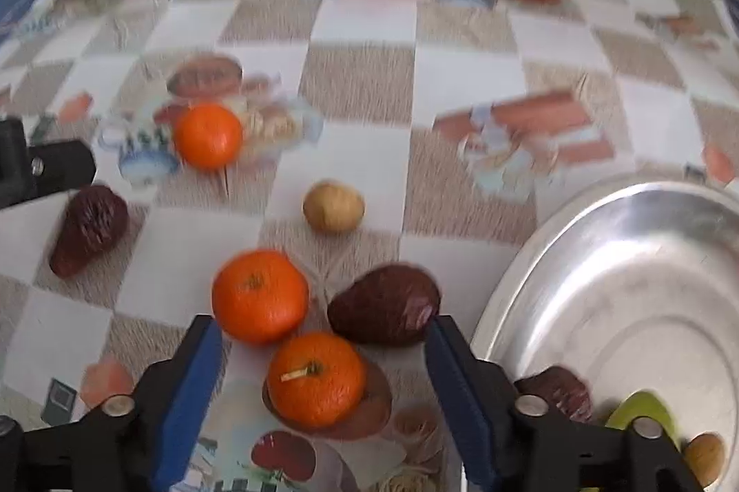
- Please work out how wide the orange at (x=315, y=384) is. (in centimeters)
- 3.7cm
- Please work out how wide the small tan fruit at (x=330, y=206) is. (in centimeters)
- 2.8cm
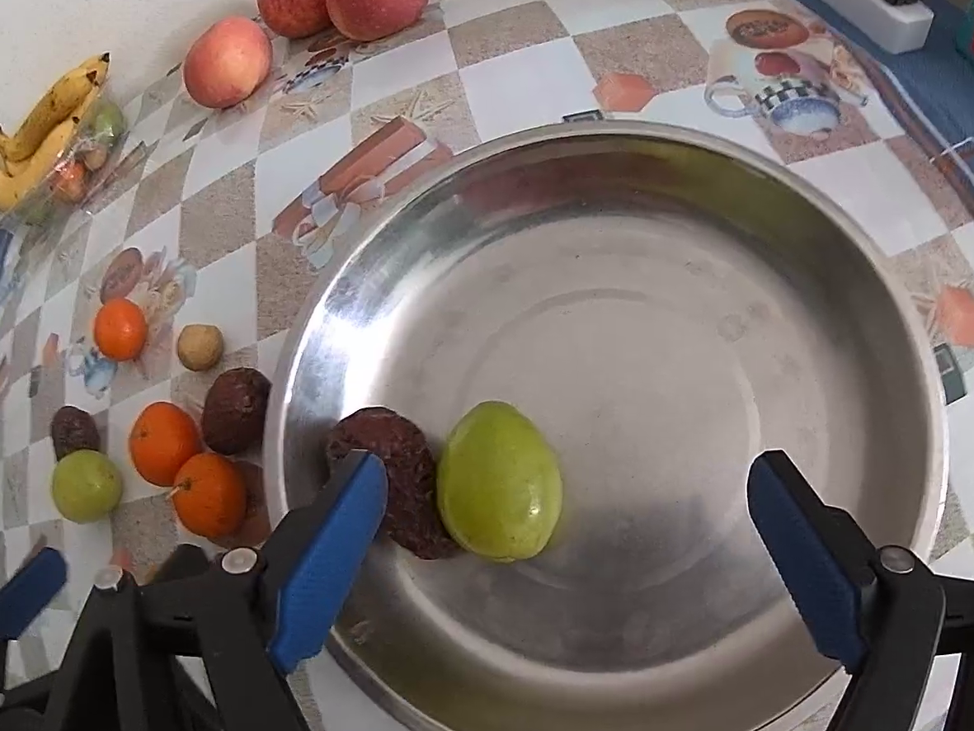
- Please work out how wide the green fruit at (x=499, y=476) is. (in centimeters)
- 4.1cm
